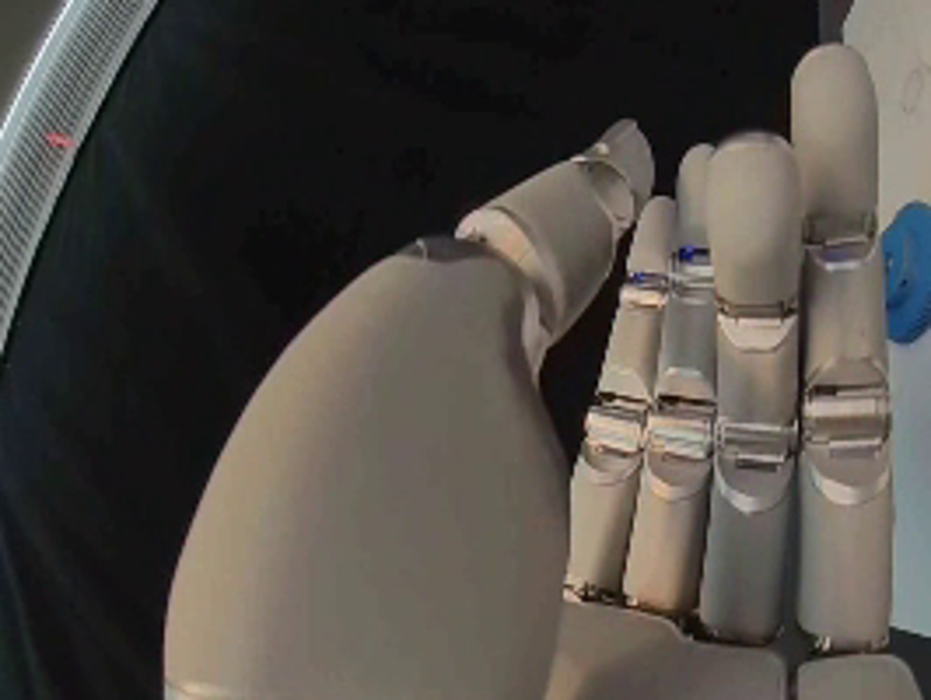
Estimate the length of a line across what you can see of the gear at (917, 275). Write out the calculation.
Physical span ≈ 5.4 cm
Edge pixels: (917, 204), (917, 337)
Span in the image = 337 - 204 = 133 px
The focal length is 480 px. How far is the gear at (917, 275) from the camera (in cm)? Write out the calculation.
Distance from the camera = focal length · physical span / span in the image = 480 · 5.4 / 133 = 19.5 cm
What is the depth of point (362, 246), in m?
0.695
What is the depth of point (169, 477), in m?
0.670
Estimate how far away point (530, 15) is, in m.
0.738
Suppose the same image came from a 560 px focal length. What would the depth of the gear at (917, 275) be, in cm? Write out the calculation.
Distance from the camera = focal length · physical span / span in the image = 560 · 5.4 / 133 = 22.7 cm
